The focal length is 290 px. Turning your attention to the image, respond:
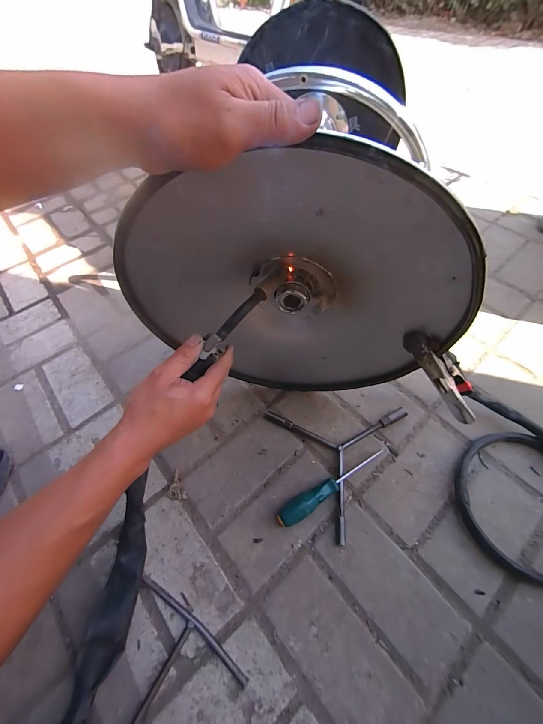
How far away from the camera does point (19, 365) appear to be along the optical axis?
61.0 centimetres

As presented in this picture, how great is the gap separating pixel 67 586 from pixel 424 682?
457 millimetres

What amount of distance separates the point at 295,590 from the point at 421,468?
0.254 metres

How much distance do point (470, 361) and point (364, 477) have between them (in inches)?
12.21

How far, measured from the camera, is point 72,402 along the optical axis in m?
0.557

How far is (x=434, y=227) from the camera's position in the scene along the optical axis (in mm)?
248

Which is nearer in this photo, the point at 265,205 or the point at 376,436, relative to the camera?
the point at 265,205

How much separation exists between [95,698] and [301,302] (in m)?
0.517

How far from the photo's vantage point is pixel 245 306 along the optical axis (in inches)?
12.98

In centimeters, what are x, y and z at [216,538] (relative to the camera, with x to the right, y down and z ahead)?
(-8.0, 25.4, 42.4)

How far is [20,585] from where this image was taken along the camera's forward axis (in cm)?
21.9

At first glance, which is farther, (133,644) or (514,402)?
(514,402)

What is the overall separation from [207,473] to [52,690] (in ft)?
0.943

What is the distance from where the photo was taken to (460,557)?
1.304 feet

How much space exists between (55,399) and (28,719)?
0.427 m

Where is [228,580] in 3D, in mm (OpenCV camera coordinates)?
(-58, 293, 396)

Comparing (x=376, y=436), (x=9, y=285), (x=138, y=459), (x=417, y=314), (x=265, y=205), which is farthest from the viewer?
(x=9, y=285)

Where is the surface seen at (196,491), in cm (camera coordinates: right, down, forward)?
(-11.7, 20.1, 45.9)

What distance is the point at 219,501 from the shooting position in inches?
17.73

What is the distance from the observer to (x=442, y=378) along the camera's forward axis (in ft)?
1.282

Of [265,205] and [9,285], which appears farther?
[9,285]

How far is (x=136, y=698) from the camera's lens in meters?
0.338

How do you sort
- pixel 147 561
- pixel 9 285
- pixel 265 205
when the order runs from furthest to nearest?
pixel 9 285, pixel 147 561, pixel 265 205
